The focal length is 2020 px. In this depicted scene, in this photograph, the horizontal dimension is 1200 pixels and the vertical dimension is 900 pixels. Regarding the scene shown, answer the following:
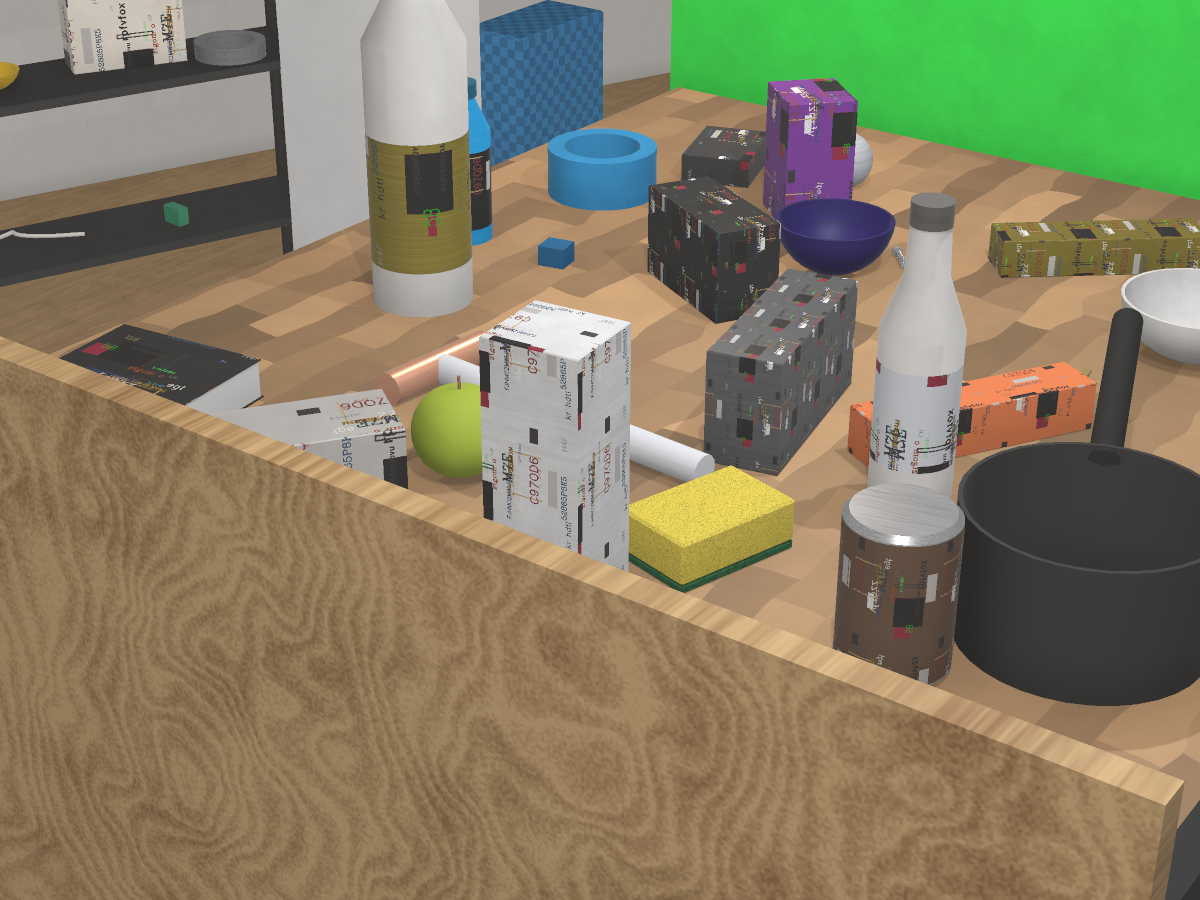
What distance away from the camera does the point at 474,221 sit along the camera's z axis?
1887 millimetres

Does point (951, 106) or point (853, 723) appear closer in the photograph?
point (853, 723)

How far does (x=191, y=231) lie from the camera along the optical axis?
3051mm

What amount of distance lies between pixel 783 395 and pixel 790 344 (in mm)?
42

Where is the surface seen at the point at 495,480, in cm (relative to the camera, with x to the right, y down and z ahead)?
(-6.4, 1.9, 123.5)

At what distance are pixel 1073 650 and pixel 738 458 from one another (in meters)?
0.356

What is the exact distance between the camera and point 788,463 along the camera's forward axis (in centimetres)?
150.8

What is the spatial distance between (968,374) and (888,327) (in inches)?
11.44

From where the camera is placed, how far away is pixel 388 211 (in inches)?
67.32

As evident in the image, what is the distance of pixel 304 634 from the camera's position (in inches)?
43.24

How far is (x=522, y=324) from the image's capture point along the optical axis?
121.2cm

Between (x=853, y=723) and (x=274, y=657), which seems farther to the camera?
(x=274, y=657)

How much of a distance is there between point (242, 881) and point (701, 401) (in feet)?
1.851

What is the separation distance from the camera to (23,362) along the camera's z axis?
1.169 meters

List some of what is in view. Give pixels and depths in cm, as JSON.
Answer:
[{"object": "bottle", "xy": [920, 359], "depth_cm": 136.8}]

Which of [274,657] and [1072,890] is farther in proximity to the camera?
[274,657]

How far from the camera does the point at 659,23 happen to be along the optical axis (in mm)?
5436

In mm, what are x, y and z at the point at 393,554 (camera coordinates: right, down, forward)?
(-105, 53, 1028)
